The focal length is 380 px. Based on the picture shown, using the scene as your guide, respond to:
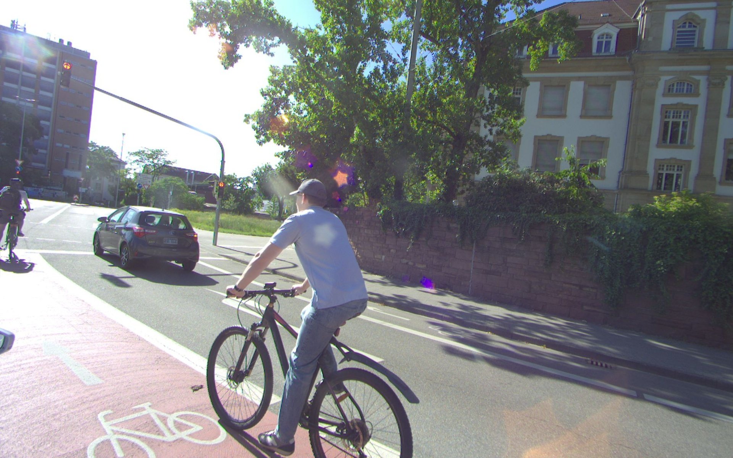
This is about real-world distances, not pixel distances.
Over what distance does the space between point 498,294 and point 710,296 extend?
444 cm

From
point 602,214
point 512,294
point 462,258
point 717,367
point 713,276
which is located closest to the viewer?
point 717,367

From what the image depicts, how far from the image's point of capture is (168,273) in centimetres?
952

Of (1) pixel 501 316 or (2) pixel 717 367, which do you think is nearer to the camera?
(2) pixel 717 367

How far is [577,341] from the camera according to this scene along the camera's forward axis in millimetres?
7243

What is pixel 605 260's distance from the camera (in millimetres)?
8863

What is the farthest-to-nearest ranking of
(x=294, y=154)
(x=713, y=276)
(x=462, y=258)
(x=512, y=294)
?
(x=294, y=154)
(x=462, y=258)
(x=512, y=294)
(x=713, y=276)

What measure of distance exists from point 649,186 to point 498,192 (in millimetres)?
21711

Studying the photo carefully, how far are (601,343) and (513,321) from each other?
169 centimetres

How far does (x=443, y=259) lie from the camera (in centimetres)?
1193

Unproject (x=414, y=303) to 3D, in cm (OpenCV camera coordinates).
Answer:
(113, 152, 919)

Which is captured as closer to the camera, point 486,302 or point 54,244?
point 486,302

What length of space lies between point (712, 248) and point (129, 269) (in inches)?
508

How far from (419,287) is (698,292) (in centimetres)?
668

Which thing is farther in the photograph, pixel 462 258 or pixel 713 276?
pixel 462 258

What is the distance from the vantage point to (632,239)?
340 inches

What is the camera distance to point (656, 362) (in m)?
6.47

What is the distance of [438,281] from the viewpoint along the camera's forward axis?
12.0m

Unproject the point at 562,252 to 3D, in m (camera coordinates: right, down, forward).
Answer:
(4.98, 0.32, 9.64)

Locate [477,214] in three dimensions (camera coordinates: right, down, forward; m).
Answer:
(3.24, -0.70, 11.11)

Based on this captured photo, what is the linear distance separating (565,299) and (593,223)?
1.95m

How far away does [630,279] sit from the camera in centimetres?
869

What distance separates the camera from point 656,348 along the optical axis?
738 cm
